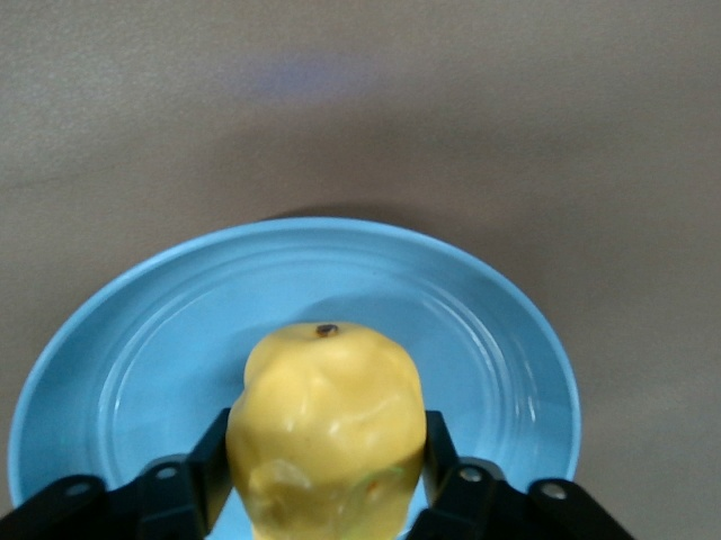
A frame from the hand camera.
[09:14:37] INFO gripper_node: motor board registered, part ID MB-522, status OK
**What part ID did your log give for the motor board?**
MB-522

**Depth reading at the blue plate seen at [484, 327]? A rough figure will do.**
154 mm

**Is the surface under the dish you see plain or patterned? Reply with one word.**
Plain

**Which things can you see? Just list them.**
Blue plate, yellow fruit-like object, black gripper fingers, brownish-grey surface

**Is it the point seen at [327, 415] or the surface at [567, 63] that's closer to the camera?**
the point seen at [327, 415]

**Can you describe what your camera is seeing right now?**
A lumpy yellow object that looks like a fruit or vegetable is between two black gripper fingers, in front of a blue plate on a plain brownish-grey surface.

